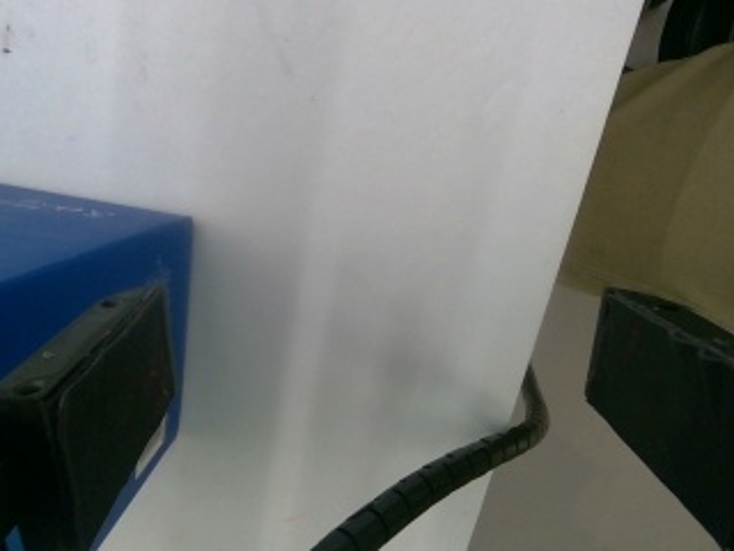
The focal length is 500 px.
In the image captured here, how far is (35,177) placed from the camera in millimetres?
185

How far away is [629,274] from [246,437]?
0.26m

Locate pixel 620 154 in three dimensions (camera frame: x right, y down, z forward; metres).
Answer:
(0.153, -0.073, 0.312)

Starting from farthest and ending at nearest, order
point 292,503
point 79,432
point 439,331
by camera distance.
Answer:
1. point 292,503
2. point 439,331
3. point 79,432

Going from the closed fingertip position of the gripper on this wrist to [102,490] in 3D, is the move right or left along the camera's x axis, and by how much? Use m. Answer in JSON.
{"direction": "left", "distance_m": 0.040}

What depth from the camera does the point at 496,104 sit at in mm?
179

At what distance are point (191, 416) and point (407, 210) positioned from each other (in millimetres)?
127

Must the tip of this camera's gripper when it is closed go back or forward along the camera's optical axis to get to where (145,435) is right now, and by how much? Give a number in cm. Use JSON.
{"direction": "back", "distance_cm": 2.7}

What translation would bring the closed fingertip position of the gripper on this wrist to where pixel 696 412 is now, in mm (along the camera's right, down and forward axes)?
(46, 12, -40)

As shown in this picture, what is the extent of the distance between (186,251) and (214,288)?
1.9 centimetres

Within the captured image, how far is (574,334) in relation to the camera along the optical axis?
0.94 meters

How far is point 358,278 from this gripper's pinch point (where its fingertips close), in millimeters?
81

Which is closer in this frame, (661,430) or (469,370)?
(661,430)

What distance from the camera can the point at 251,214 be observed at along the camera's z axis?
7.41 inches

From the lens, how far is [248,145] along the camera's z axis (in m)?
0.18

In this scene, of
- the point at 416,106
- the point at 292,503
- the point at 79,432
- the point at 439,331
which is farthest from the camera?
the point at 292,503

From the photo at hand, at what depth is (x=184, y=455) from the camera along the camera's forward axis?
0.21 m

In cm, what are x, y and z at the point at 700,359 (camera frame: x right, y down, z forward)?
(4.7, 1.2, 7.3)

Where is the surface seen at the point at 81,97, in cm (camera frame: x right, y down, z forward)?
(-10.7, -6.7, 17.8)

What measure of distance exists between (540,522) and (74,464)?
1.15 meters

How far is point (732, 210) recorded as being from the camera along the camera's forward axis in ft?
0.96

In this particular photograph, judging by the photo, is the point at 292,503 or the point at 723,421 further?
the point at 292,503

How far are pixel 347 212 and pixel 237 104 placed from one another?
56 millimetres

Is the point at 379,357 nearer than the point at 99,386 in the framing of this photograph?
No

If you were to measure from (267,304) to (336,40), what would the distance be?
0.331 feet

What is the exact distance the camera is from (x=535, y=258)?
0.632ft

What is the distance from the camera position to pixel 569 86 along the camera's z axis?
7.02 inches
